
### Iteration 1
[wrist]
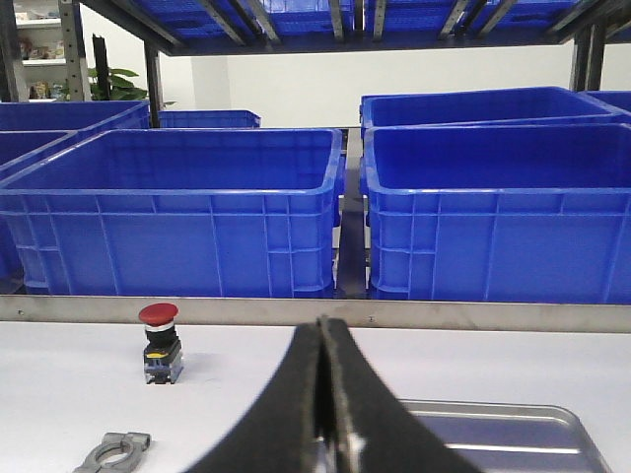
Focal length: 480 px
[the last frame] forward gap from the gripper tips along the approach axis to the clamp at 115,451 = 21.3 centimetres
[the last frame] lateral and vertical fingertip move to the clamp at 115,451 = left: 16.7 centimetres / down: 24.6 centimetres

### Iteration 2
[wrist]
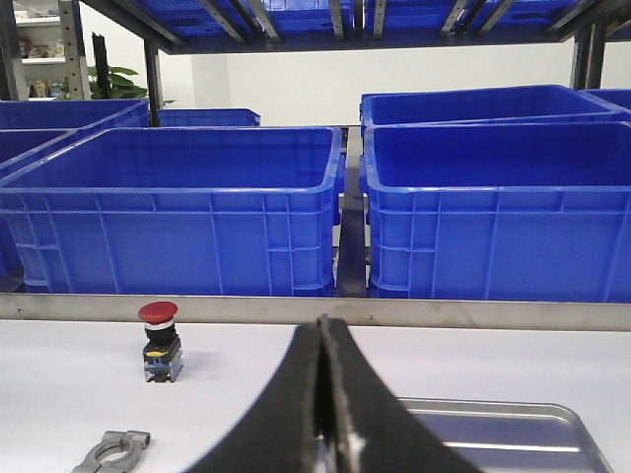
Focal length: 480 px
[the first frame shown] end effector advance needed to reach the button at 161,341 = 32.1 centimetres

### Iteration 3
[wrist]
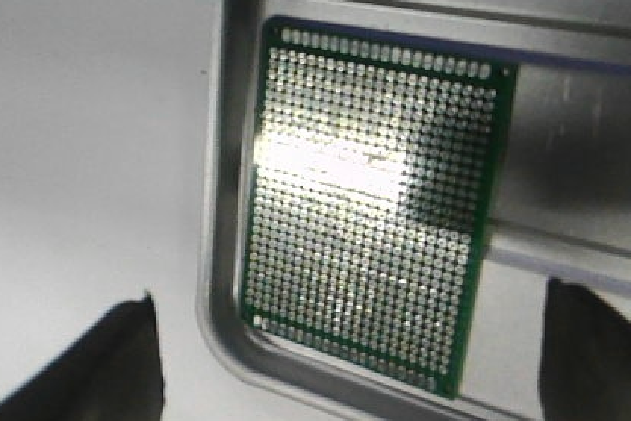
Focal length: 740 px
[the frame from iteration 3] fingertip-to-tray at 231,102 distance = 8.4 centimetres
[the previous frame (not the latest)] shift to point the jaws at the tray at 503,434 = right: 15.5 centimetres / down: 23.7 centimetres
